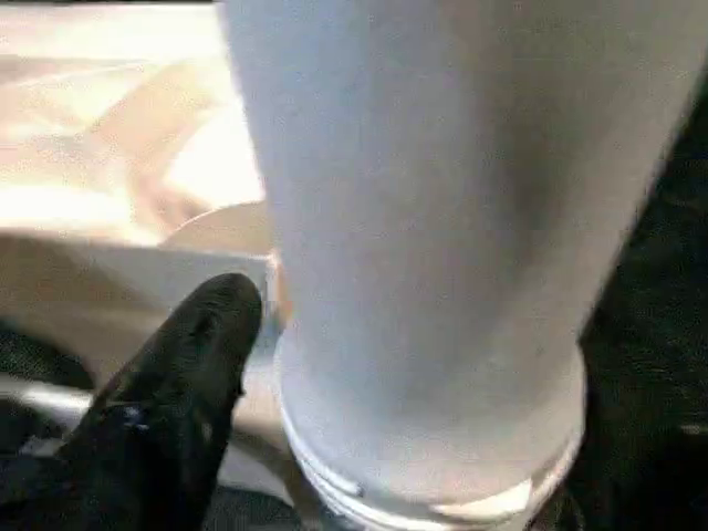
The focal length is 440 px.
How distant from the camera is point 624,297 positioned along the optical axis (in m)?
0.171

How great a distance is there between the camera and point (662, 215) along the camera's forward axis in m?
0.207

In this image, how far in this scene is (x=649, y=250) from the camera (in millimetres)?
189

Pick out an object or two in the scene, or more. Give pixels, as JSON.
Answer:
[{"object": "leg", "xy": [420, 222]}]
